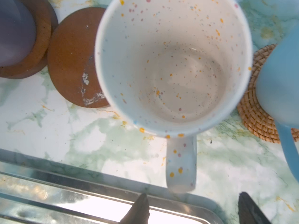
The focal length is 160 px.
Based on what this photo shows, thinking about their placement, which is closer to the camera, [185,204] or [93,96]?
[185,204]

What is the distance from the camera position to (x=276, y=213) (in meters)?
0.151

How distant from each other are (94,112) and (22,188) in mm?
121

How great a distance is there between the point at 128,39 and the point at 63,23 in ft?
0.452

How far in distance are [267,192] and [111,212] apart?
0.604ft

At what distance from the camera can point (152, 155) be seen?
0.643ft

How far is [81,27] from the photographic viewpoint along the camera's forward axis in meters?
0.211

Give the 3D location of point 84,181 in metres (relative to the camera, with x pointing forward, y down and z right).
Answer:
(0.210, 0.074, -0.069)

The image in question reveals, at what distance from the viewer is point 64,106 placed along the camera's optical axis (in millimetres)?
230

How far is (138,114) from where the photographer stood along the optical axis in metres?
0.105

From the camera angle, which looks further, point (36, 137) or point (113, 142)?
point (36, 137)

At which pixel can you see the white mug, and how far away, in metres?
[174, 53], 0.173 metres

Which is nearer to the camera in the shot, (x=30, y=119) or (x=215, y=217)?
(x=215, y=217)

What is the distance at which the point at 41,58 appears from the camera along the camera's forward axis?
22.7 cm

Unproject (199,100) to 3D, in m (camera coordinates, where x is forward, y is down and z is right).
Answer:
(0.170, -0.012, 0.057)

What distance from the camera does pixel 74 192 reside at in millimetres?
222

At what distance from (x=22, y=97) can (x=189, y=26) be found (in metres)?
0.223

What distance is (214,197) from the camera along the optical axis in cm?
17.3
